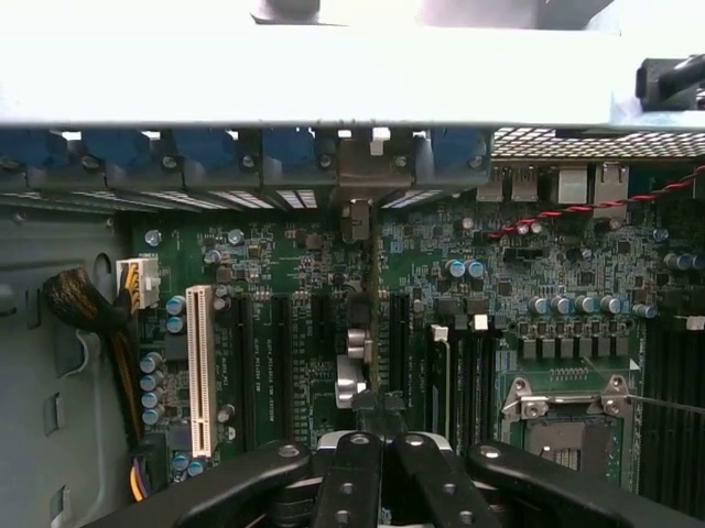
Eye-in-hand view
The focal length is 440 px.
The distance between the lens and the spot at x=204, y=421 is 8.5 inches.
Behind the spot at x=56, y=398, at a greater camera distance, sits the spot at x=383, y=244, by 2.3 inches.
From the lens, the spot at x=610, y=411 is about 9.3 inches away.
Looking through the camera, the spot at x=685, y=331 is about 9.4 inches away.
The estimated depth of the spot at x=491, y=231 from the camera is 8.7 inches.
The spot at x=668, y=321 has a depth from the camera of 9.2 inches.
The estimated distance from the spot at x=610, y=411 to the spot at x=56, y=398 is 10.6 inches.
